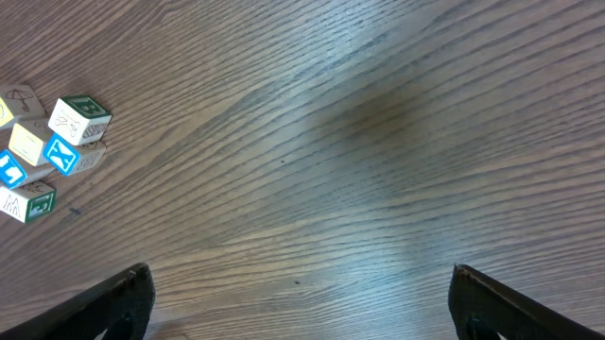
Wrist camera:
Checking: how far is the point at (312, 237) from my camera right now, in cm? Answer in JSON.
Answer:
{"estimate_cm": 28}
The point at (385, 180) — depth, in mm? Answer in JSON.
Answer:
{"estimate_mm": 249}
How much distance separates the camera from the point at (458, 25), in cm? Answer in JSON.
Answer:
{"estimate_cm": 21}
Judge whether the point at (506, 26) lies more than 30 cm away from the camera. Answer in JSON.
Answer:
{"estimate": false}
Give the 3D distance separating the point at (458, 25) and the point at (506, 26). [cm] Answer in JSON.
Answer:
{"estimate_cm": 3}
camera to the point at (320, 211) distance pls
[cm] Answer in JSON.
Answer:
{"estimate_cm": 27}
